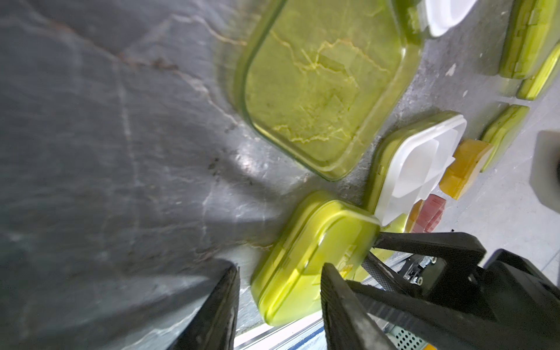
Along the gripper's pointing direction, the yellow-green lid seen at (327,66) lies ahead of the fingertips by 1.7 cm.
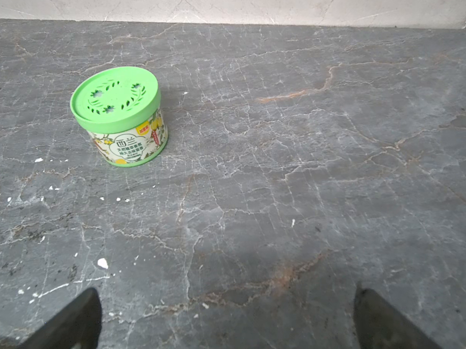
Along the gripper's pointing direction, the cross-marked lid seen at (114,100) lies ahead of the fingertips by 13.7 cm.
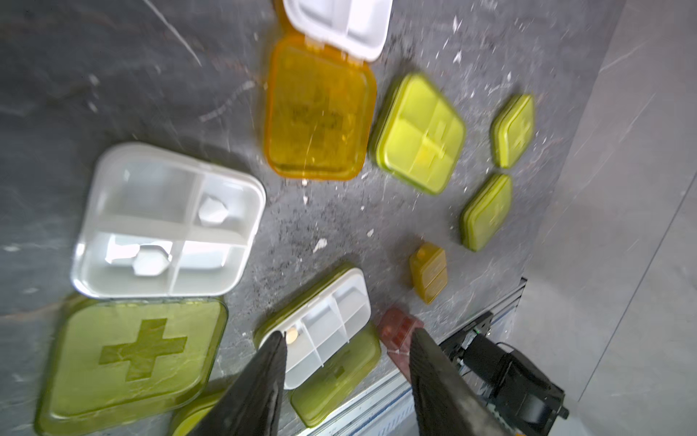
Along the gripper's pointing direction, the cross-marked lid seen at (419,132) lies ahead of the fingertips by 12.8 cm.
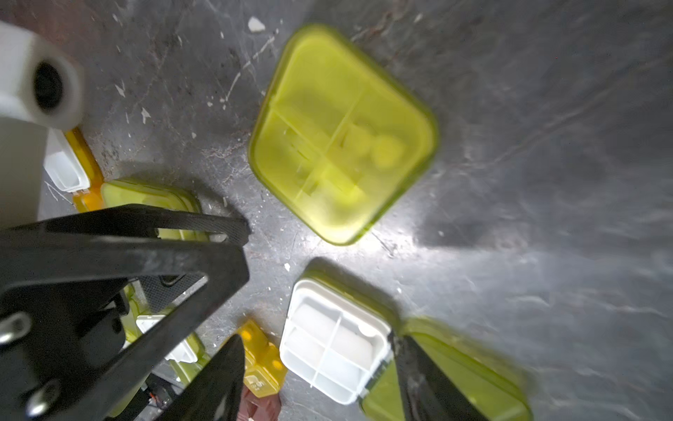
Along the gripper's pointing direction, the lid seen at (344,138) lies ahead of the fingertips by 4.1 cm.
